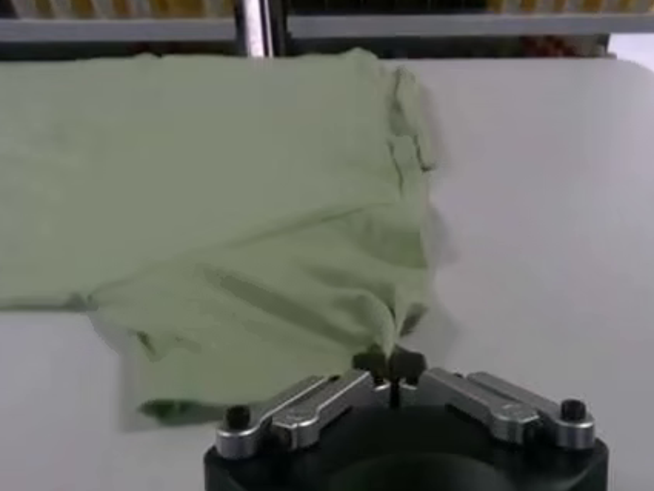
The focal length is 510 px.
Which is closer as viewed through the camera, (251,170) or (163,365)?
(163,365)

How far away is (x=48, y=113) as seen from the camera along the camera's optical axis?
1.592 ft

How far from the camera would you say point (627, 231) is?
31.4 centimetres

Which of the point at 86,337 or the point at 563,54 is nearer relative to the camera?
the point at 86,337

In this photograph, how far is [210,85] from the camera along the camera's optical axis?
20.89 inches

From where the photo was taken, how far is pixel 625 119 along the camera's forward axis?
0.456 m

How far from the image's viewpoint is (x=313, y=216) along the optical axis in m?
0.330

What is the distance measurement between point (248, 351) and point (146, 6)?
1.004m

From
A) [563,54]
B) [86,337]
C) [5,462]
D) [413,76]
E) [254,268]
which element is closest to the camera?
[5,462]

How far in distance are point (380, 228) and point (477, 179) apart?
10.9 centimetres

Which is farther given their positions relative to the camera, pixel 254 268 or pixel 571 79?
pixel 571 79

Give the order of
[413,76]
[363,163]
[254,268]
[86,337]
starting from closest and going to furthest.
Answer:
[86,337] < [254,268] < [363,163] < [413,76]

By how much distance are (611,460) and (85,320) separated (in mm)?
250

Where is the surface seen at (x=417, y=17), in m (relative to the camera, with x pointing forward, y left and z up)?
(1.052, -0.191, 0.474)

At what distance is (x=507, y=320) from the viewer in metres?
0.255

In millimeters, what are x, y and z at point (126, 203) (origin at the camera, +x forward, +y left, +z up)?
(361, 135, 28)

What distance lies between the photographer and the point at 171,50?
1256mm

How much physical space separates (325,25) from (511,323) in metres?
0.946

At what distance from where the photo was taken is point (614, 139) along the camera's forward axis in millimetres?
423

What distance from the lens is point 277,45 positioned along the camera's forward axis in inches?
40.94

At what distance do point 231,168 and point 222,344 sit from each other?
0.172 meters

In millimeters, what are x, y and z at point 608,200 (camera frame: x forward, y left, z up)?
(346, -201, 32)

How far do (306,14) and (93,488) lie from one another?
3.356ft
